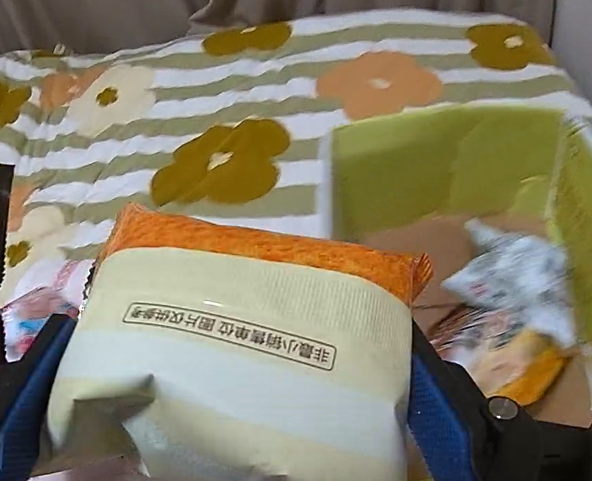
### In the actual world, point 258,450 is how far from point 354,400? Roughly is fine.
About 1 inch apart.

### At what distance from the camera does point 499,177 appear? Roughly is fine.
Point 499,177 sits about 15 inches away.

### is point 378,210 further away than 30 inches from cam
Nope

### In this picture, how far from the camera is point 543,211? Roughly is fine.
That's 15 inches.

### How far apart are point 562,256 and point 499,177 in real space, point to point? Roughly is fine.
approx 5 inches

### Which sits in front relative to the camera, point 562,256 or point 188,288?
It looks like point 188,288 is nearer.

